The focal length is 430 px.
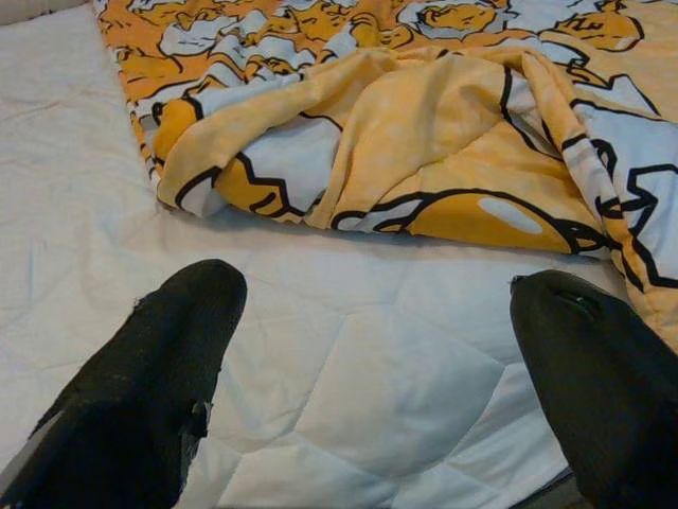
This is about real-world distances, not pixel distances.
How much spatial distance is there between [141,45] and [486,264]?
69.3 centimetres

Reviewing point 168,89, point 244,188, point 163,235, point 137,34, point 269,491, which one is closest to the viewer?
point 269,491

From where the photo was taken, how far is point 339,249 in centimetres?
34.2

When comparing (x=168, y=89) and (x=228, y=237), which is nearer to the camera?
(x=228, y=237)

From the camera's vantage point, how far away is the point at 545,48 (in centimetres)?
54.4

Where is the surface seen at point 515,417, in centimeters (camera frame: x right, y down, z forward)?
(12.3, 11.3, 30.8)

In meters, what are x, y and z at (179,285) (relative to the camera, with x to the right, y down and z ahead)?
(-0.031, 0.005, 0.083)

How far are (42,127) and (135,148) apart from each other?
17.4 cm

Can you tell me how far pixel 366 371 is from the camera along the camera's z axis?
11.31 inches

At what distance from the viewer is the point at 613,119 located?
328mm

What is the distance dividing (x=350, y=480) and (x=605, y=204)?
25.2 centimetres

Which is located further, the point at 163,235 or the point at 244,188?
the point at 163,235

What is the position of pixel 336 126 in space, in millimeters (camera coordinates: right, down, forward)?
(-4, -111, 369)

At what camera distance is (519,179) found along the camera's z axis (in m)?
0.33

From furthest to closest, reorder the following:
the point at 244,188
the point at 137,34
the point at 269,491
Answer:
the point at 137,34 > the point at 244,188 > the point at 269,491

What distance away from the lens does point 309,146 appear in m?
0.34

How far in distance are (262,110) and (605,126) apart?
260mm

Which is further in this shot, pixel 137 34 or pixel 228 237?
pixel 137 34

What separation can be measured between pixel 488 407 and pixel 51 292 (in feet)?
1.13

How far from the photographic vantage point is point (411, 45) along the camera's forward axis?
0.60m

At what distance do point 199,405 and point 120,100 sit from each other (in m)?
0.63

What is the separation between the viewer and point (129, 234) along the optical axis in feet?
1.25

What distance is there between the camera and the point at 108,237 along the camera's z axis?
0.38m
